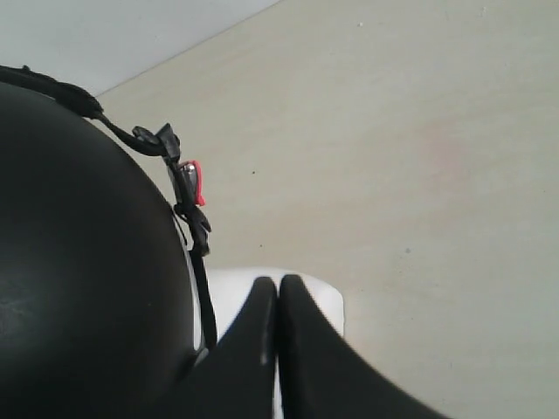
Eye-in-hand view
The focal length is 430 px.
<question>How far away is the chin strap at pixel x=188, y=187 from the hand's fingertips?
[a] 0.21 metres
[b] 0.08 metres
[c] 0.12 metres
[d] 0.05 metres</question>
<answer>c</answer>
